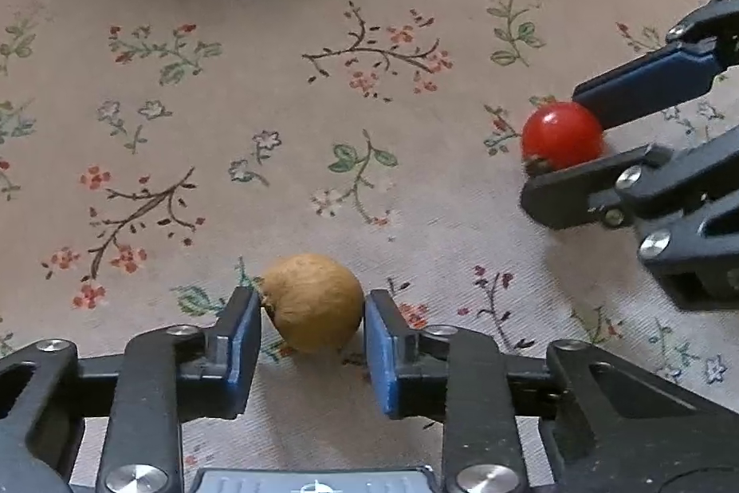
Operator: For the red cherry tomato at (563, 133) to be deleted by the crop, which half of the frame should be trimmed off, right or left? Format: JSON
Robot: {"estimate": "right"}
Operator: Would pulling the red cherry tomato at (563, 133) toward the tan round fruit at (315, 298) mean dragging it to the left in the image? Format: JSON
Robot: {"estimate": "yes"}
